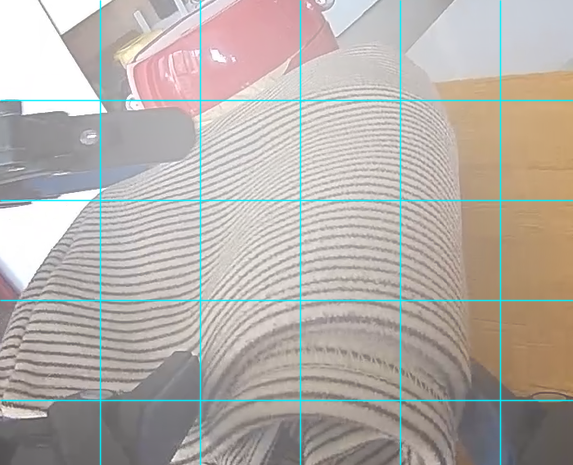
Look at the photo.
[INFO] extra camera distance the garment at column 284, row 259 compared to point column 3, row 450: 5.2 centimeters.
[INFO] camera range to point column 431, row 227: 13.3 centimeters.
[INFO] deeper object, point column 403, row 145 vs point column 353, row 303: Point column 403, row 145.
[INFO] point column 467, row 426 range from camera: 10.7 centimeters.
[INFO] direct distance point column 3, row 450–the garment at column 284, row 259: 7.1 centimeters.
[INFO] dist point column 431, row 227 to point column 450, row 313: 2.5 centimeters.
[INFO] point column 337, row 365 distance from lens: 10.6 centimeters.
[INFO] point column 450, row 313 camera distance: 11.6 centimeters.
